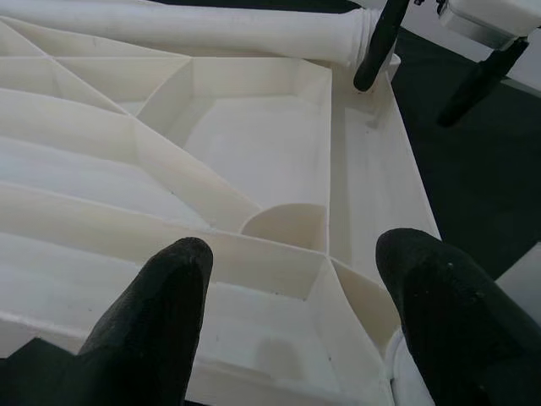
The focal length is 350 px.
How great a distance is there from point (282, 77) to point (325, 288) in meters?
0.207

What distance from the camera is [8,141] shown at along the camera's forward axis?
0.691ft

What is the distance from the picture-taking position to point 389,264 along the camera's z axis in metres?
0.094

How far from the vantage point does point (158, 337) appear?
0.210 feet

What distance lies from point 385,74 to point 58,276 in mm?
282

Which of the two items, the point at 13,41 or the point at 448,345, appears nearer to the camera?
the point at 448,345

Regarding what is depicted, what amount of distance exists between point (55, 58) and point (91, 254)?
16.6 centimetres

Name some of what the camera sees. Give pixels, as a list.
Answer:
- ribs (196, 173)

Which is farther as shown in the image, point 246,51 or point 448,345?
point 246,51

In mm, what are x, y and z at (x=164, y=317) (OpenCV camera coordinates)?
(-22, 23, 67)

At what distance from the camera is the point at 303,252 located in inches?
5.67

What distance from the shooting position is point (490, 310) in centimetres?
6.2

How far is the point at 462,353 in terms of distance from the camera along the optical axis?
65 millimetres

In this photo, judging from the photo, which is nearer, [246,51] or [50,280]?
[50,280]

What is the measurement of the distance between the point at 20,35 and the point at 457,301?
0.330 meters

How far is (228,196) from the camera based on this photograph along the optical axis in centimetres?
17.5

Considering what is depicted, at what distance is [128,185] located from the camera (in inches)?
7.59

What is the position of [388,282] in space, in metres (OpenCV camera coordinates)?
(0.031, 0.023, 0.096)
